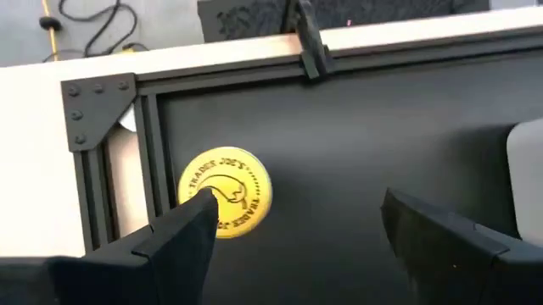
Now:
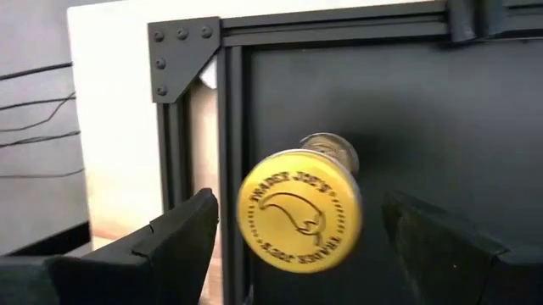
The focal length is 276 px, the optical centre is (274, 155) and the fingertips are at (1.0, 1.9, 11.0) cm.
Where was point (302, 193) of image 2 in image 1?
[226, 172]
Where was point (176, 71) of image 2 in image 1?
[94, 120]
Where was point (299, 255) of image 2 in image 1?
[233, 220]
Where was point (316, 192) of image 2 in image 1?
[236, 170]
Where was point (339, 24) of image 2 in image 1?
[230, 73]
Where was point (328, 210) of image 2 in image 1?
[247, 180]
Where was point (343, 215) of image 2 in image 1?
[257, 182]
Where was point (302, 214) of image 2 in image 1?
[229, 188]
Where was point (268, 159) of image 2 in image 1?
[197, 156]
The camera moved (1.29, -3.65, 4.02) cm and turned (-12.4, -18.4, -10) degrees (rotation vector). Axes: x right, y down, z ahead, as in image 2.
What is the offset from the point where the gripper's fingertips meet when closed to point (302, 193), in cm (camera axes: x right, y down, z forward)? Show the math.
In image 1: (226, 172)
Lens distortion: small
With the camera's turn undone = (226, 172) rotated by (12.4, 18.4, 10) degrees = (318, 111)
Shift in y = 111 - 193 = -82 px
Pixels from centre = 111 - 155 = -44 px
Depth = (focal length · move down - pixels from centre · move ahead) / shift = (276 · (-3.65) - (-44) · 4.02) / (-82) = (-1007.4 - (-176.88)) / (-82) = -830.52 / (-82) = 10.1 cm
Right of the camera = (x - centre x) · depth / focal length = (302 - 274) · 10.1 / 276 = 1.0 cm
Down from the camera = (y - centre y) · depth / focal length = (193 - 155) · 10.1 / 276 = 1.4 cm
Offset = (right, down, depth) - fingertips = (1.0, 1.4, 10.1) - (1.0, 1.9, 11.0) = (0.0, -0.5, -0.9) cm
Would closing now pinch that exact spot? yes
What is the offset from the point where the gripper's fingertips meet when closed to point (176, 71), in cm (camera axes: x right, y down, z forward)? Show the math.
In image 1: (94, 120)
Lens distortion: small
With the camera's turn undone = (94, 120) rotated by (12.4, 18.4, 10) degrees = (207, 44)
Shift in x = 207 - 176 = 31 px
Pixels from centre = 207 - 274 = -67 px
Depth = (focal length · move right - pixels from centre · move ahead) / shift = (276 · 1.29 - (-67) · 4.02) / 31 = (356.04 - (-269.34)) / 31 = 625.38 / 31 = 20.2 cm
Right of the camera = (x - centre x) · depth / focal length = (176 - 274) · 20.2 / 276 = -7.2 cm
Down from the camera = (y - centre y) · depth / focal length = (71 - 155) · 20.2 / 276 = -6.1 cm
Offset = (right, down, depth) - fingertips = (-7.2, -6.1, 20.2) - (1.0, 1.9, 11.0) = (-8.2, -8.0, 9.2) cm
Would closing now pinch that exact spot? no
